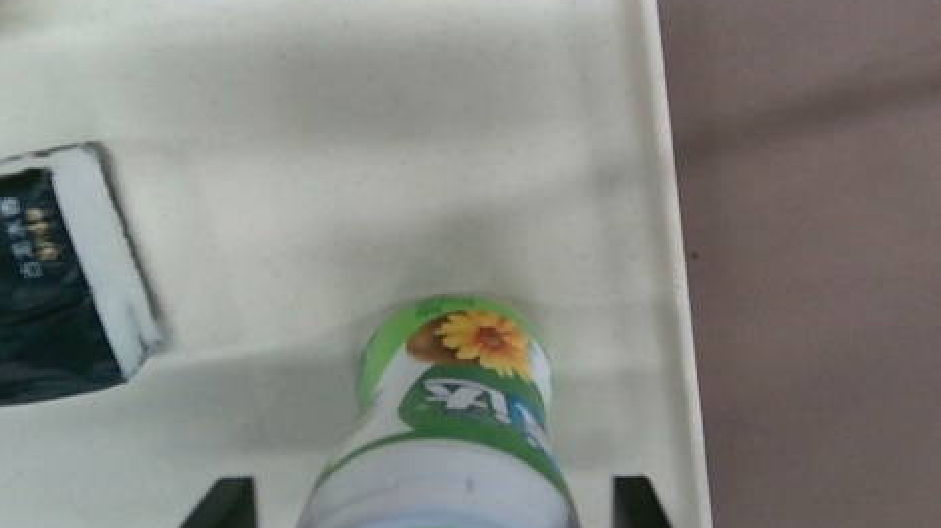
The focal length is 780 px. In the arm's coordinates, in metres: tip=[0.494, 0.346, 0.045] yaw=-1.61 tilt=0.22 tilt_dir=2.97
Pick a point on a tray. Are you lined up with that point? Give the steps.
Tray: pixel (343, 9)
Spot straight below the gripper: (439, 497)
Error right in the picture ≈ -0.023 m
Error up in the picture ≈ 0.091 m
Picture right, in the arm's axes = (cos(yaw), sin(yaw)) = (cos(-1.61), sin(-1.61)) = (-0.039, -0.999)
Picture up, in the arm's axes = (-sin(yaw), cos(yaw)) = (0.999, -0.039)
Move = error right · picture right + error up · picture up = -0.023 · (-0.039, -0.999) + 0.091 · (0.999, -0.039) = (0.092, 0.019) m
New position = tip + move = (0.494, 0.346) + (0.092, 0.019) = (0.586, 0.365) m
Distance to move = √(0.092² + 0.019²) = 0.094 m
Lined up (within 0.02 m)? 0.094 ≥ 0.02, so no
